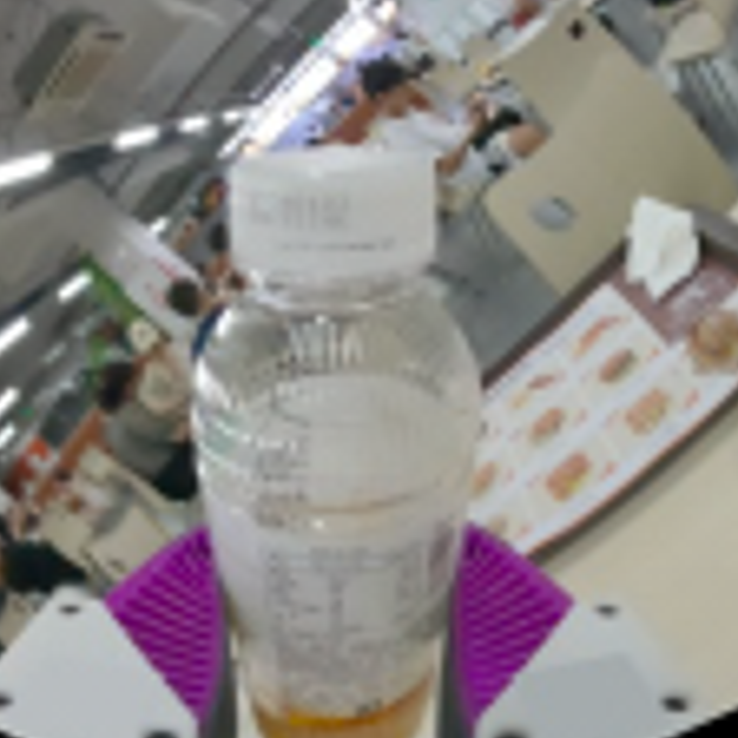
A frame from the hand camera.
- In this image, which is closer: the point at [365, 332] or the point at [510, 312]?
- the point at [365, 332]
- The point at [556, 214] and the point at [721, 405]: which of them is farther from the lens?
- the point at [556, 214]
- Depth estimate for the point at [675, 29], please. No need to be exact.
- around 69 inches
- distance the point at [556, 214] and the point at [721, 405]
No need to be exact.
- around 18 inches
